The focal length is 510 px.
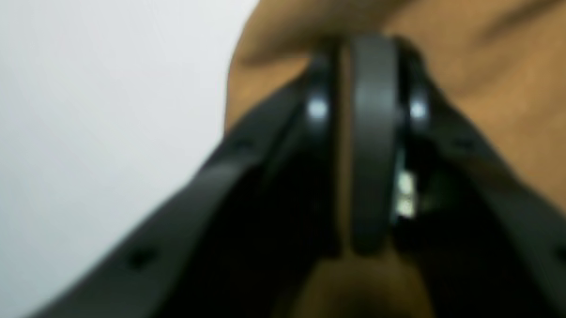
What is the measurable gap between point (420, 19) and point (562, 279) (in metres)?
0.08

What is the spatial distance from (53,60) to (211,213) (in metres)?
0.08

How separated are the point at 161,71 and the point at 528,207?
0.09 metres

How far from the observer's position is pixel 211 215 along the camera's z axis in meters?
0.07

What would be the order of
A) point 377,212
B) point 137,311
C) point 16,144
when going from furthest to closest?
point 16,144, point 377,212, point 137,311

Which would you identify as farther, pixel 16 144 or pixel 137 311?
pixel 16 144

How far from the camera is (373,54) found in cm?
9.9

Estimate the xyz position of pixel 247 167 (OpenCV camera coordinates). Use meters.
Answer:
(-0.005, 0.001, 0.085)

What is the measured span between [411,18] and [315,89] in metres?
0.04

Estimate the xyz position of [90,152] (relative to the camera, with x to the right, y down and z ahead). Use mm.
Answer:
(-48, -2, 138)

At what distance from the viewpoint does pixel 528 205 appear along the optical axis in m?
0.07

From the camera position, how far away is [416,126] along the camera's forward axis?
0.306 ft

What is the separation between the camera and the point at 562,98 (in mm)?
121

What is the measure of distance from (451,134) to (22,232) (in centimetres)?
11.7

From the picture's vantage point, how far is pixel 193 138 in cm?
13.2

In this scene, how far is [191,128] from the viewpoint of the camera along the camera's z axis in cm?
13.1

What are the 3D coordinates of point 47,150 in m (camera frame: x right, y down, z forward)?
(-0.059, -0.003, 0.141)

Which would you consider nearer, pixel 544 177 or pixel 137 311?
pixel 137 311

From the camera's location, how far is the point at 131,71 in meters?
0.13

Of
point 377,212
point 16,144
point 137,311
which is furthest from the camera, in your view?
point 16,144

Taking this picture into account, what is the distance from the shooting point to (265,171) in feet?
0.29

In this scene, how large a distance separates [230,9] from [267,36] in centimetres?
1.1
